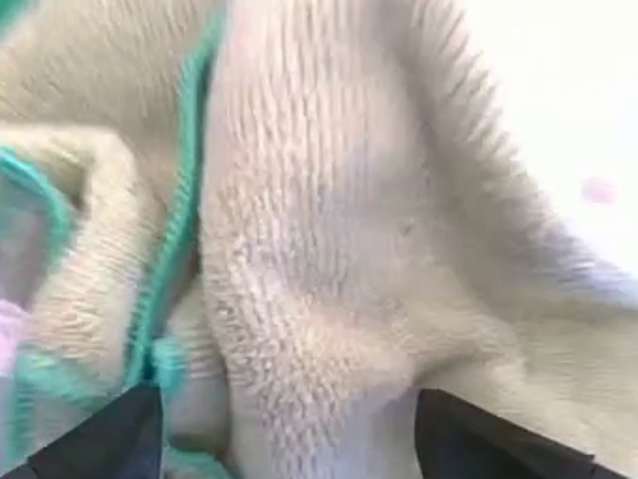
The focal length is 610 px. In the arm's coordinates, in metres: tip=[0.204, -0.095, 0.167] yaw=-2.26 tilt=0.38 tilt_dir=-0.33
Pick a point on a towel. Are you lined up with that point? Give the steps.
Towel: at (391, 132)
Going straight down, the gripper lands at: (306, 349)
Offset right in the image ≈ 0.016 m
Offset up in the image ≈ 0.045 m
Image right, in the arm's axes = (cos(yaw), sin(yaw)) = (cos(-2.26), sin(-2.26)) = (-0.636, -0.772)
Image up, in the arm's axes = (-sin(yaw), cos(yaw)) = (0.772, -0.636)
Move = offset right × image right + offset up × image up = 0.016 × (-0.636, -0.772) + 0.045 × (0.772, -0.636) = (0.025, -0.041) m
Target = tip + move = (0.204, -0.095) + (0.025, -0.041) = (0.229, -0.136) m
Distance to move = √(0.025² + (-0.041)²) = 0.048 m
Lined up (within 0.02 m)? 0.048 ≥ 0.02, so no
